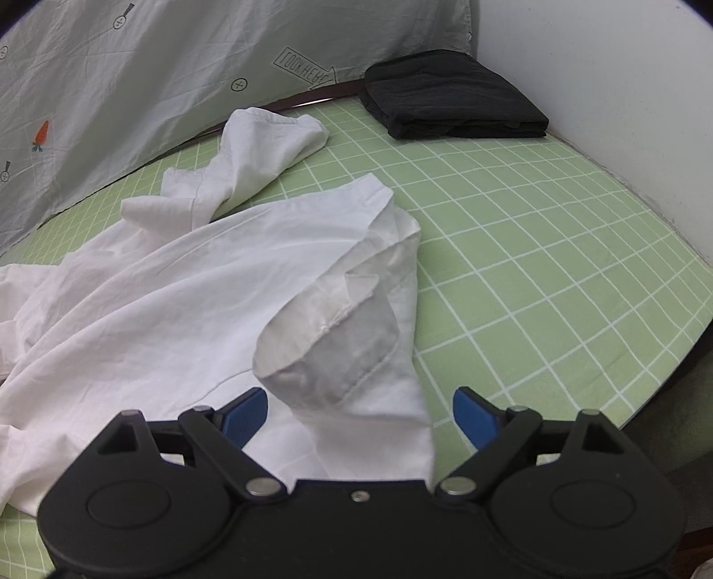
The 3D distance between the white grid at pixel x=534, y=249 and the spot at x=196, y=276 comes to 285 mm.
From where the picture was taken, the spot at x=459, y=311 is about 224 mm away.
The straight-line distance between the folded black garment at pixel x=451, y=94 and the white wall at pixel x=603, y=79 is 241 mm.
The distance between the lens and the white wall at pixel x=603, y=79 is 289 mm.
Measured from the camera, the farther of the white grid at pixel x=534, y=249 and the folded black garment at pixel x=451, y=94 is the folded black garment.
